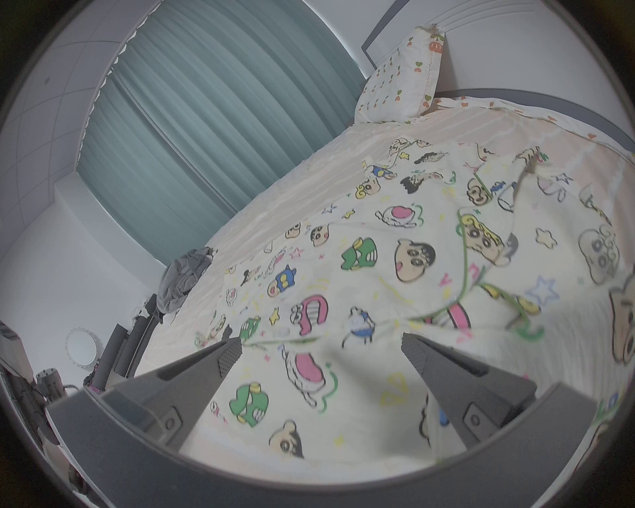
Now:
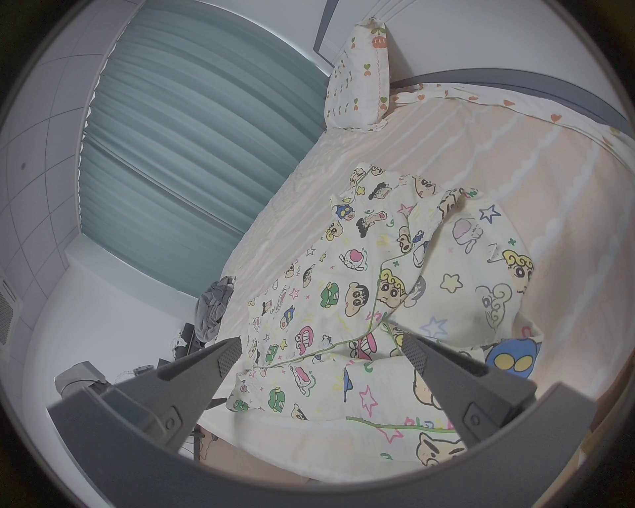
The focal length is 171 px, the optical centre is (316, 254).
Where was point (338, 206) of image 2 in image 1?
[375, 167]
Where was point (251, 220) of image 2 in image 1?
[249, 200]
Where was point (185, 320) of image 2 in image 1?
[153, 290]
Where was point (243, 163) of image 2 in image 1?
[257, 140]
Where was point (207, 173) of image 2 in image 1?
[218, 139]
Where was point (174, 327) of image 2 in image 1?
[140, 295]
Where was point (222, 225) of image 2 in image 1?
[217, 198]
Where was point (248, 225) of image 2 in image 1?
[244, 205]
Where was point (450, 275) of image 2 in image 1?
[542, 229]
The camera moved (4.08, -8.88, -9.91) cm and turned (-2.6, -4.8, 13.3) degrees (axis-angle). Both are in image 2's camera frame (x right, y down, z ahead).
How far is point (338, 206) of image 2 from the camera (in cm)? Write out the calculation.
Match in image 1: (375, 167)
Lens distortion: too large to triangulate
Depth by eye ≈ 36.0 cm
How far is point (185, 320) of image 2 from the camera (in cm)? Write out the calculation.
Match in image 1: (153, 290)
Lens distortion: too large to triangulate
Depth by eye ≈ 207.2 cm
